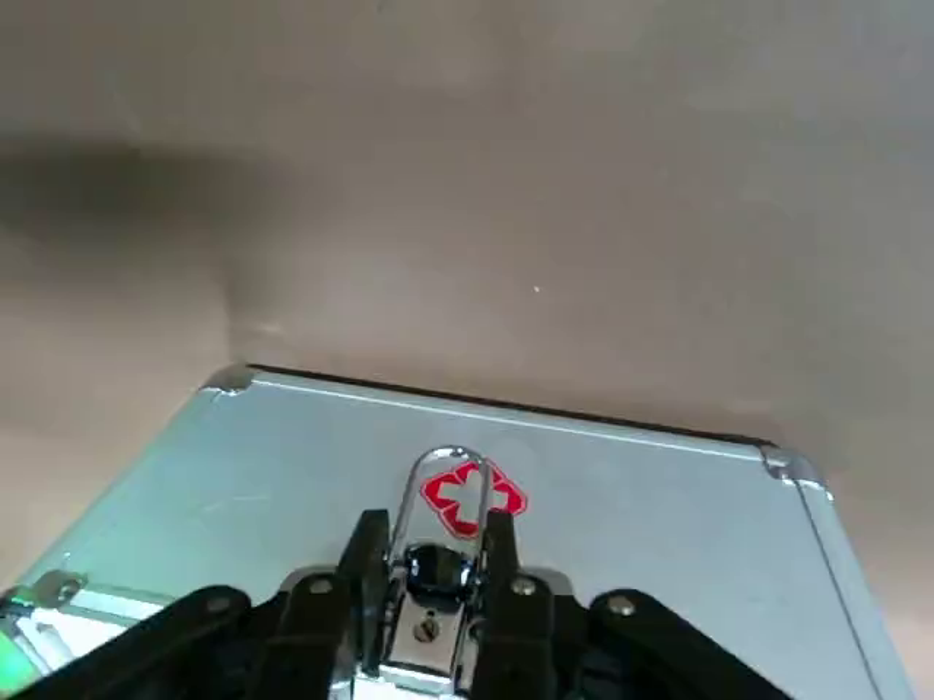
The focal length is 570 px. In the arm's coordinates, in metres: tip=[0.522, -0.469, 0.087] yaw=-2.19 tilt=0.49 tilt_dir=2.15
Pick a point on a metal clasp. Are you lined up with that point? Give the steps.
Metal clasp: at (426, 572)
Going straight down, the gripper lands at: (439, 541)
Gap right in the image ≈ 0.001 m
Gap up in the image ≈ 0.004 m
Image right, in the arm's axes = (cos(yaw), sin(yaw)) = (cos(-2.19), sin(-2.19)) = (-0.580, -0.814)
Image up, in the arm's axes = (-sin(yaw), cos(yaw)) = (0.814, -0.580)
Move = gap right * image right + gap up * image up = 0.001 * (-0.580, -0.814) + 0.004 * (0.814, -0.580) = (0.003, -0.003) m
Goal = tip + move = (0.522, -0.469) + (0.003, -0.003) = (0.525, -0.472) m
Length of the move = sqrt(0.003^2 + (-0.003)^2) = 0.004 m
Lined up (within 0.02 m)? 0.004 < 0.02, so yes
